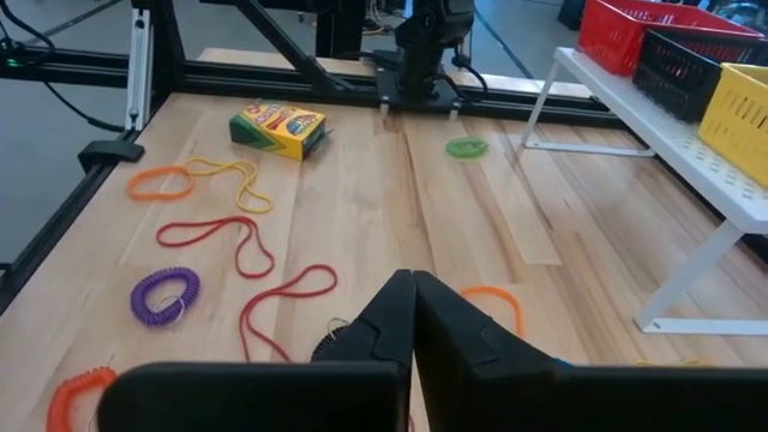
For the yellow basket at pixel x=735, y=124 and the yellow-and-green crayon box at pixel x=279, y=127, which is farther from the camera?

Farther: the yellow-and-green crayon box

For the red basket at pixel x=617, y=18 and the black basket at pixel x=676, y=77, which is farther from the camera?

Farther: the red basket

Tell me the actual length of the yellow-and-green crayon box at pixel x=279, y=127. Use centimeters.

Roughly 10.6 cm.

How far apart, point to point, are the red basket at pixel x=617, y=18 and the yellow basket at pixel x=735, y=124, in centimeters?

Roughly 19.3 cm.

